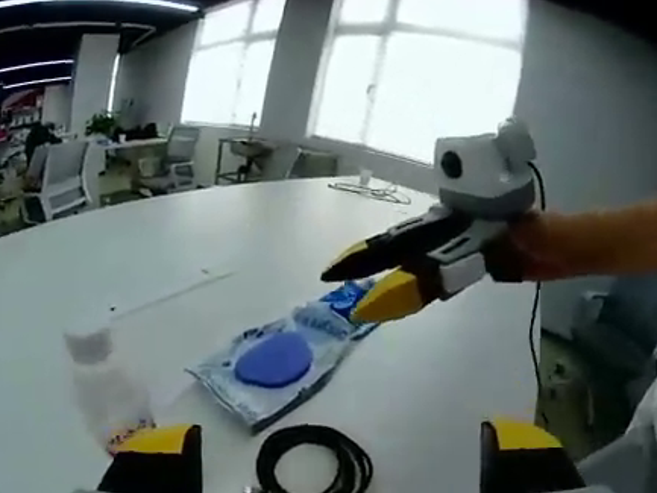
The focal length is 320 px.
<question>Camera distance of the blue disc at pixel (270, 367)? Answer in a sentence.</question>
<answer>The estimated depth of the blue disc at pixel (270, 367) from the camera is 36.1 cm.</answer>
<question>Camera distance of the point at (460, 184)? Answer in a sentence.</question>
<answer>The estimated depth of the point at (460, 184) from the camera is 23.1 cm.</answer>
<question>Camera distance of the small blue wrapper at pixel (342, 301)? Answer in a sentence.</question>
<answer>The estimated depth of the small blue wrapper at pixel (342, 301) from the camera is 50.2 cm.</answer>
